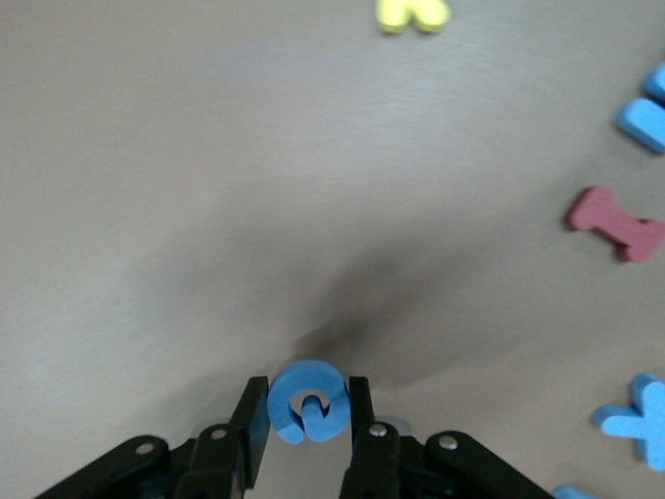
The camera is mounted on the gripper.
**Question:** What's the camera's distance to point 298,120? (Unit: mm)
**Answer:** 148

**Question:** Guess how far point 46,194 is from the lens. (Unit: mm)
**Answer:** 158

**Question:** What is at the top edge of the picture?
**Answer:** It is a yellow piece, partly cut off, with two rounded ends showing.

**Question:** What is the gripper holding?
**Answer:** It is holding a blue, rounded letter-like piece with a curl in the middle.

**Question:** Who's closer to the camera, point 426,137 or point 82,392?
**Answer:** point 426,137

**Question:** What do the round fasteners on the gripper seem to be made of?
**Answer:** Silvery metal

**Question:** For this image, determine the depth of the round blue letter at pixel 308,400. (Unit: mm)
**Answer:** 143

